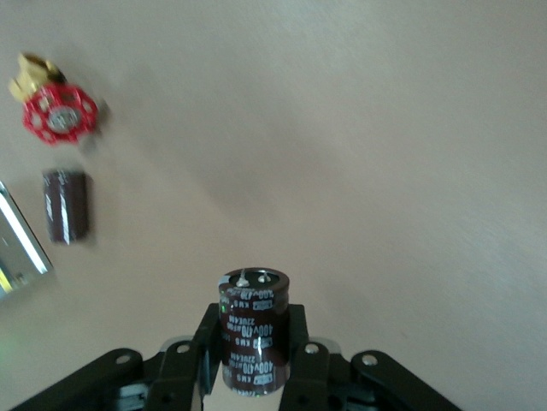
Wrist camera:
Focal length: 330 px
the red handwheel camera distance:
246 millimetres
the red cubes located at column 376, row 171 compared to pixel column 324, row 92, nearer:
Not in frame
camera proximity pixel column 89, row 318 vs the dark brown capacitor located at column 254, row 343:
The dark brown capacitor located at column 254, row 343
